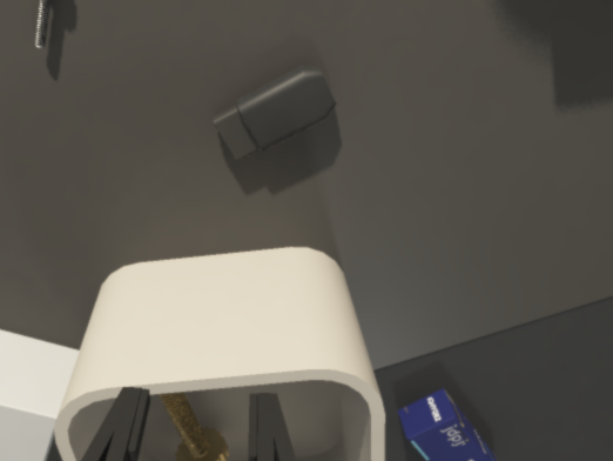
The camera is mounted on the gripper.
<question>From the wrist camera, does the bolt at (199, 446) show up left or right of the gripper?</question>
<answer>left</answer>
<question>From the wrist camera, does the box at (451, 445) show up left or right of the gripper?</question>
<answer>right</answer>
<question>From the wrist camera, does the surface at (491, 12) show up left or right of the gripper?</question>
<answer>right</answer>
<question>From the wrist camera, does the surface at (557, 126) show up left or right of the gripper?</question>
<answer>right</answer>
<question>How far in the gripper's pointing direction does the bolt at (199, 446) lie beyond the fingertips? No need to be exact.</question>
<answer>11cm</answer>
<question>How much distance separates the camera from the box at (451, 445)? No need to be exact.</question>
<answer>31cm</answer>
